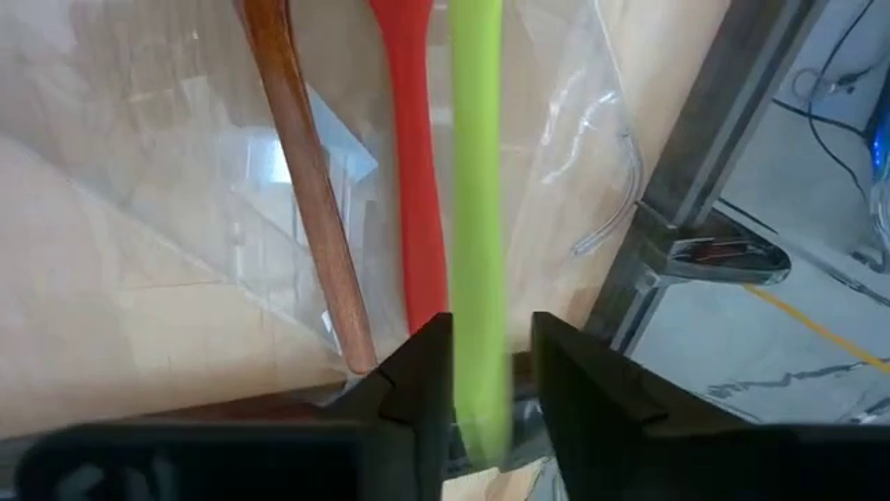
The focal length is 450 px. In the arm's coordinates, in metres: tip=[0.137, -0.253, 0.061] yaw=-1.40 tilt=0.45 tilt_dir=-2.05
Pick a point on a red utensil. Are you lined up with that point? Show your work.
Red utensil: pixel (410, 166)
Spot straight below the gripper: (418, 216)
Error right in the image ≈ -0.002 m
Error up in the image ≈ 0.019 m
Image right, in the arm's axes = (cos(yaw), sin(yaw)) = (cos(-1.40), sin(-1.40)) = (0.170, -0.985)
Image up, in the arm's axes = (-sin(yaw), cos(yaw)) = (0.985, 0.170)
Move = error right × image right + error up × image up = -0.002 × (0.170, -0.985) + 0.019 × (0.985, 0.170) = (0.018, 0.005) m
Goal = tip + move = (0.137, -0.253) + (0.018, 0.005) = (0.155, -0.248) m
Length of the move = √(0.018² + 0.005²) = 0.019 m
Lined up (within 0.02 m)? 0.019 < 0.02, so yes
